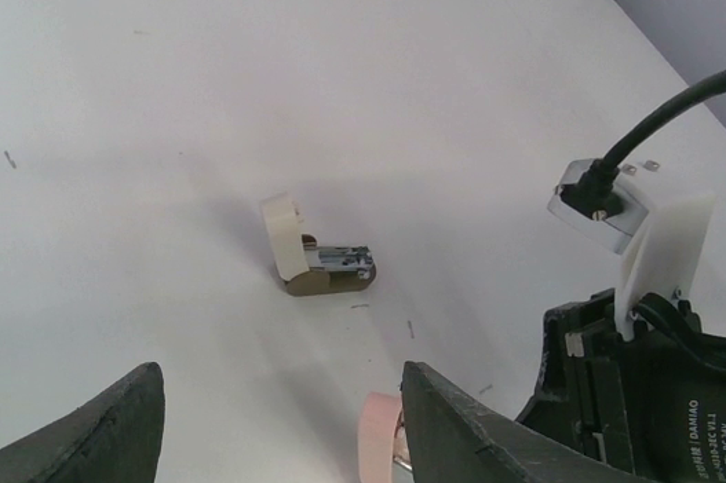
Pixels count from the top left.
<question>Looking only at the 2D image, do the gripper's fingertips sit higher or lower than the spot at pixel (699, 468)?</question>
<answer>higher</answer>
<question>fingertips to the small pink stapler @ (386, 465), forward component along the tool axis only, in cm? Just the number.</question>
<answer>3.3</answer>
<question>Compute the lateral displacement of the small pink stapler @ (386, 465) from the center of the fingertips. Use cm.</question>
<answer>right: 4.5</answer>
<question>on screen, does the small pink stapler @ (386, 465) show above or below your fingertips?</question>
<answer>below</answer>
